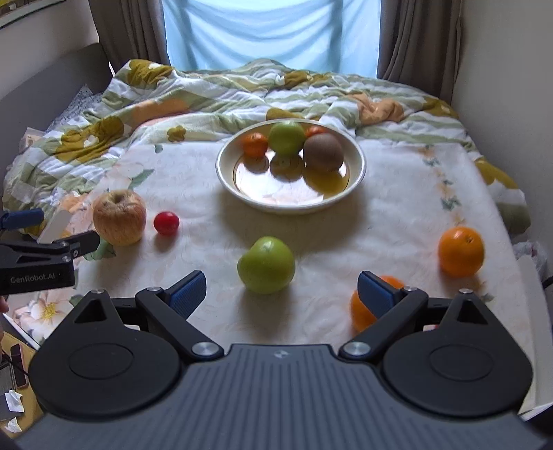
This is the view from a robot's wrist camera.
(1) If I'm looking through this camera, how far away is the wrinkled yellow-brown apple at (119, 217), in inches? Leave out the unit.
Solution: 9.5
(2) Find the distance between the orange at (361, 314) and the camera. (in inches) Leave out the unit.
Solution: 7.4
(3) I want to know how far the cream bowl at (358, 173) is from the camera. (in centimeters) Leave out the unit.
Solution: 30.5
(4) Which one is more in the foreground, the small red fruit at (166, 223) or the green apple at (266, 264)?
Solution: green apple
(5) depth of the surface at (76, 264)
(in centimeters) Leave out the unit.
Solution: 25.4
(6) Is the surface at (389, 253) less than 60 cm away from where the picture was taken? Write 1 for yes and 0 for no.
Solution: 1
